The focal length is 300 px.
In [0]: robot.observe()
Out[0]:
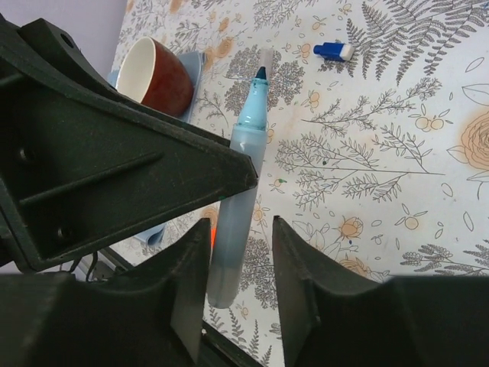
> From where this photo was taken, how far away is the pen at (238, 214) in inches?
4.8
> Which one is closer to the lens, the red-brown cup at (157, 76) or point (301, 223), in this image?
point (301, 223)
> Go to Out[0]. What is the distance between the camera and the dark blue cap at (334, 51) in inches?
10.9
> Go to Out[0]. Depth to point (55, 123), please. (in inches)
4.1
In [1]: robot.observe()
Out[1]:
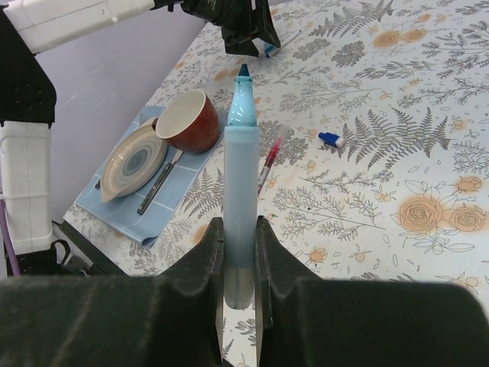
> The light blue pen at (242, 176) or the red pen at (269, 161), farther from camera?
red pen
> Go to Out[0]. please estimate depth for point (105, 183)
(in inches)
4.2
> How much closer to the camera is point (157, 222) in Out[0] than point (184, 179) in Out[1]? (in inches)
17.4
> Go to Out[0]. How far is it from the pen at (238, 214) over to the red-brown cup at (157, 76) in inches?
12.3
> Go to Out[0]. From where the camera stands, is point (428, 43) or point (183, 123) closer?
point (183, 123)
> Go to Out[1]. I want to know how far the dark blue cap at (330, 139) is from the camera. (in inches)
16.3
